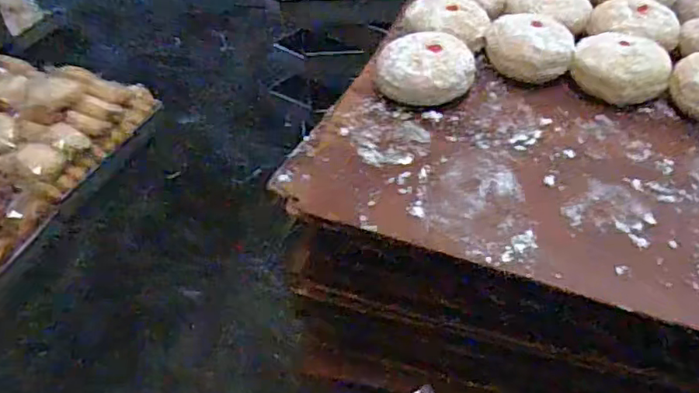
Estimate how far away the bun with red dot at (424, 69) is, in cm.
54.5
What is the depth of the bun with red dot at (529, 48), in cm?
58.0
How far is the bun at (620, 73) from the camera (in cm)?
56.4
